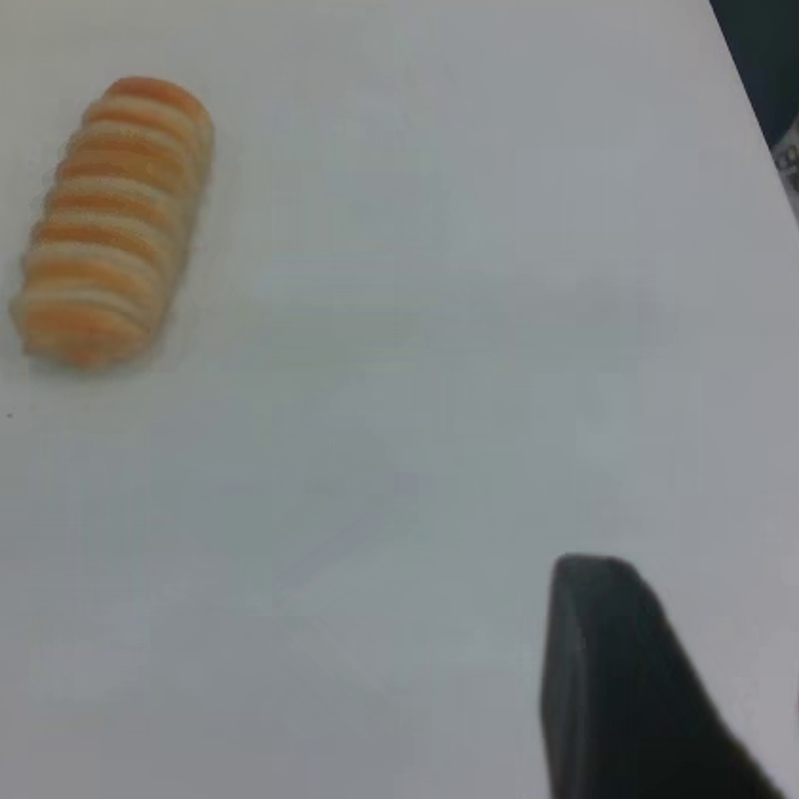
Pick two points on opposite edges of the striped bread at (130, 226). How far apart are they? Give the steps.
True span ≈ 6.3 cm
Endpoints: (44, 202), (187, 242)
Span in pixels = √((187 − 44)² + (242 − 202)²) = 148 px
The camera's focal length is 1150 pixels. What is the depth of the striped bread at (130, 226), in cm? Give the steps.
Distance from the camera = focal length × true span ÷ span in pixels = 1150 × 6.3 ÷ 148 = 49.0 cm
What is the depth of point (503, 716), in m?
0.418
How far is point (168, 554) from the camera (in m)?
0.447
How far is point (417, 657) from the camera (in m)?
0.429
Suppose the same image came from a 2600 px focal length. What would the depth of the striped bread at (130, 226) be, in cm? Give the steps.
Distance from the camera = focal length × true span ÷ span in pixels = 2600 × 6.3 ÷ 148 = 110.7 cm
